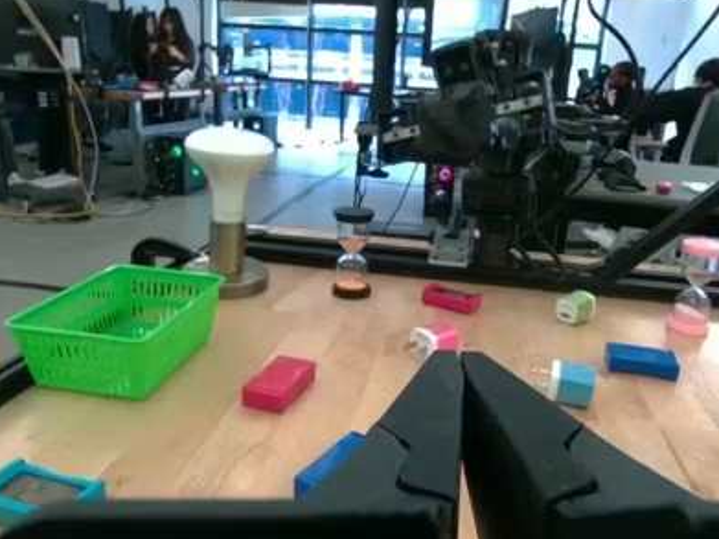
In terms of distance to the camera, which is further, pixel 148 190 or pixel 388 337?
pixel 148 190

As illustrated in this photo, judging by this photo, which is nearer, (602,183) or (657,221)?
(657,221)

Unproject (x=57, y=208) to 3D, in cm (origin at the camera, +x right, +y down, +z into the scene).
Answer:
(-195.9, -39.6, 401.5)

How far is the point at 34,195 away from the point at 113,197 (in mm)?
574

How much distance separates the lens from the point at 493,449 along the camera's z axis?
7.8cm

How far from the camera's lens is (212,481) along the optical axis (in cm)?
37.3

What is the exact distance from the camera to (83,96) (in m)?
4.02

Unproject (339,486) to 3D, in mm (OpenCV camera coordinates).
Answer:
(-2, 22, 61)

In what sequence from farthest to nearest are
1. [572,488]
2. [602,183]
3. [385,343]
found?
[602,183] → [385,343] → [572,488]

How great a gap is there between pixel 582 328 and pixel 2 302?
2.71 metres

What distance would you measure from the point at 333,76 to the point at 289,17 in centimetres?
52.2

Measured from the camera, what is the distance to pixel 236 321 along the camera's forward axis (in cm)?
60.6

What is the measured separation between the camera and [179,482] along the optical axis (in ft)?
1.22

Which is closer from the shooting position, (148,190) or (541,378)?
(541,378)

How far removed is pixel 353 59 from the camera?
14.263 feet

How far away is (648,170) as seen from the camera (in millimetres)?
1216

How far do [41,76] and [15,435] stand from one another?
13.593ft

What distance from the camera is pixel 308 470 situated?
0.36m

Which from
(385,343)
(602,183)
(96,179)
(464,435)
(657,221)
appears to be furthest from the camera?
(96,179)

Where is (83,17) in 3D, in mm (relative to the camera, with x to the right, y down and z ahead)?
(-1815, -1666, 4040)

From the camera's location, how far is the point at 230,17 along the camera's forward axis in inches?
177.06

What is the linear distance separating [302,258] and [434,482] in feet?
2.40

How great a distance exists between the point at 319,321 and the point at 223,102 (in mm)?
4327
